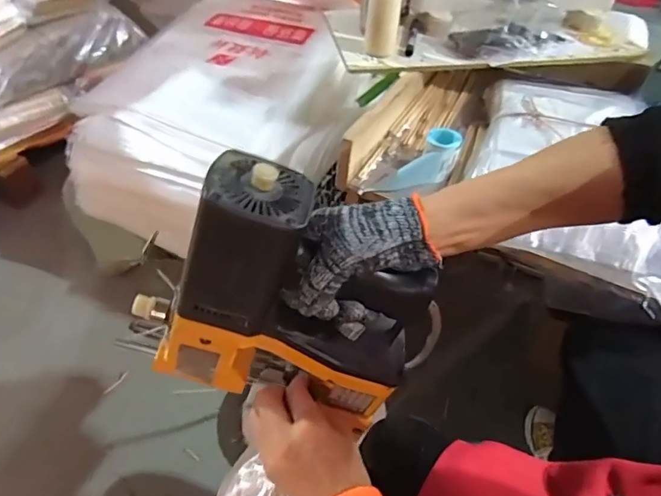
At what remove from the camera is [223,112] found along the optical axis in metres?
0.89

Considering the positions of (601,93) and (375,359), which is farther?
(601,93)

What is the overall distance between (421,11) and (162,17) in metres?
1.15

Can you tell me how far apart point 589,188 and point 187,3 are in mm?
1686

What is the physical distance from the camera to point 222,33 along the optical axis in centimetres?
107.7

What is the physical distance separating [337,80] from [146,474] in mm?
825

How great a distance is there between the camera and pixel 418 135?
759mm

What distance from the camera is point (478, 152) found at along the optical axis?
67.2cm

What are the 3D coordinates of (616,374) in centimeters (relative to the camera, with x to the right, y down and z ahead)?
(37.6, 16.7, 62.4)

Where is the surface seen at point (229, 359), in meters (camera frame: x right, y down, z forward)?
(-0.089, 0.098, 0.424)

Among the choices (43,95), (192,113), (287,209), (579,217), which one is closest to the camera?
(287,209)

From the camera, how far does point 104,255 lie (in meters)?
1.16

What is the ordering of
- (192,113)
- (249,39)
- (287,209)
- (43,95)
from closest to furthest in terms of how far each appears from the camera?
(287,209)
(192,113)
(249,39)
(43,95)

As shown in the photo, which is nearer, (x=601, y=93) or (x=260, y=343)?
(x=260, y=343)

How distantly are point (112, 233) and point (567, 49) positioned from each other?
1.03 meters

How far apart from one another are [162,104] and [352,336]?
2.221ft

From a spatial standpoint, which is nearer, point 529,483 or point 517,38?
point 529,483

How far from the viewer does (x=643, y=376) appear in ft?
2.00

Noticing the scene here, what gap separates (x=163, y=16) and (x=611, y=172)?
5.589ft

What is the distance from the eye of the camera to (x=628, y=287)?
56.2 cm

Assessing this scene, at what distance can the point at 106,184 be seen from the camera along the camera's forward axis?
0.92 m

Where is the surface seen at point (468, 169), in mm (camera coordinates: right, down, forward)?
(193, -109, 670)

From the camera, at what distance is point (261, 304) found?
14.49 inches
